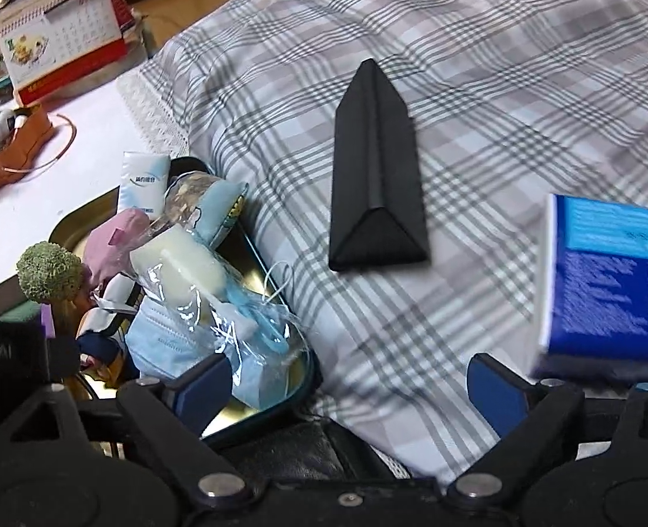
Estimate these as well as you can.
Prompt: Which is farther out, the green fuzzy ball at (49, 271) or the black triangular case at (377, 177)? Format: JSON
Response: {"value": "green fuzzy ball"}

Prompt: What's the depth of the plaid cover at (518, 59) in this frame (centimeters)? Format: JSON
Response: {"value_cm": 43.0}

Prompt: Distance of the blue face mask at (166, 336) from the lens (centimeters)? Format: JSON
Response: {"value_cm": 29.6}

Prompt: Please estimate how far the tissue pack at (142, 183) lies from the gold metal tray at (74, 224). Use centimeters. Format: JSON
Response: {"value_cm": 10.7}

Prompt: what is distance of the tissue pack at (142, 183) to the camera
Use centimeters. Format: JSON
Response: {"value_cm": 41.7}

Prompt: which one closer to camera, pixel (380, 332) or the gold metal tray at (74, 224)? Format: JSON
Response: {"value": "pixel (380, 332)"}

